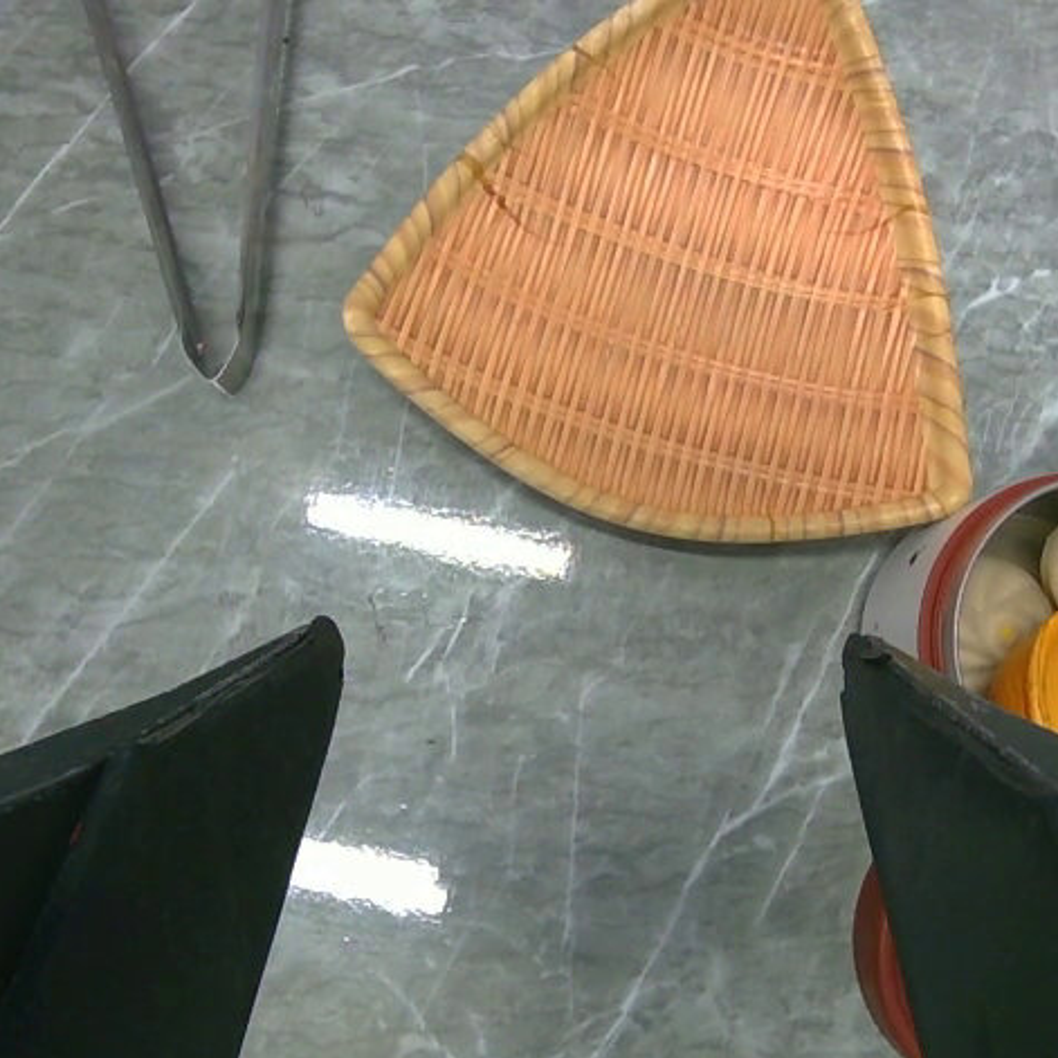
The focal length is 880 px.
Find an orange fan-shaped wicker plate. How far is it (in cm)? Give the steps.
Pixel: (663, 297)
Edge pixels: (344, 314), (935, 245)
Size in the image = √((935 − 344)² + (314 − 245)²) = 595 px
True size ≈ 21.9 cm
Depth = focal length × true size / size in the image = 880 × 21.9 / 595 = 32.4 cm
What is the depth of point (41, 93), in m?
0.338
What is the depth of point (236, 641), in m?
0.324
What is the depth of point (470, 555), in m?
0.336
